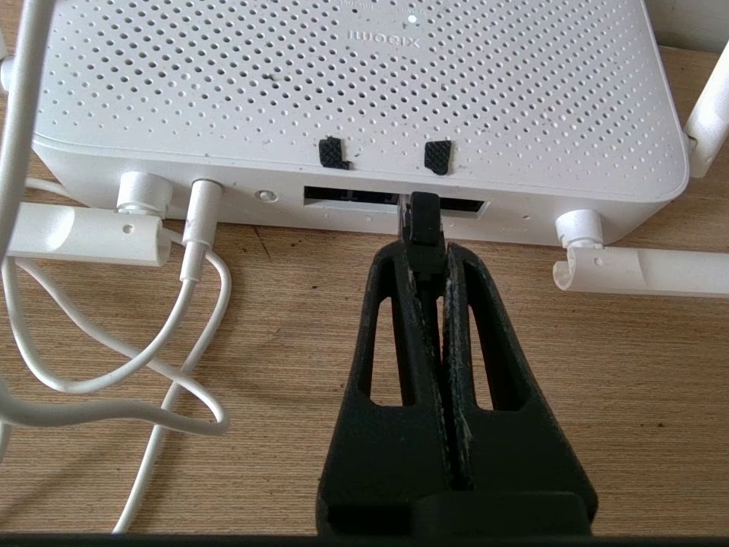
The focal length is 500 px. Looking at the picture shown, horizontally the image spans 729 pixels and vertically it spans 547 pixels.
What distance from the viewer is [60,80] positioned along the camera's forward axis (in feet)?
0.44

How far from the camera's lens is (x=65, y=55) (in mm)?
136

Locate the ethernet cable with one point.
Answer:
[420, 220]

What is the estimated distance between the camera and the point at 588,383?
154mm

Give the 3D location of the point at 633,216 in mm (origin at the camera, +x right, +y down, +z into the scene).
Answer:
(84, -18, 151)

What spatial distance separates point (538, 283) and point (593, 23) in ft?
0.29

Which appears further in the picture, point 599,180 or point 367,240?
point 367,240

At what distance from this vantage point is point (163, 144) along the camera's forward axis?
131mm

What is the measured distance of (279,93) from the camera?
13.9 centimetres

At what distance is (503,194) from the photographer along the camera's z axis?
0.14m

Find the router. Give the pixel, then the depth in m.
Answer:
(353, 84), 0.144 m

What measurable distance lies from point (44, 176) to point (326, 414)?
11.7 cm

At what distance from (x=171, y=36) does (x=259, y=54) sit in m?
0.02

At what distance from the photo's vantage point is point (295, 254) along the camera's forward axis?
0.524 ft

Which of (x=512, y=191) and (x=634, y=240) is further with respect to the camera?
(x=634, y=240)

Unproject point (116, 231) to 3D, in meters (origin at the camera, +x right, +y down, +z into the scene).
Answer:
(-0.063, -0.011, 0.128)

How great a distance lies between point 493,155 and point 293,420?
9.4 centimetres

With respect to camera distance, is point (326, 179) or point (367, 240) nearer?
point (326, 179)

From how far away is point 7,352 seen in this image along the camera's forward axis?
13.9cm
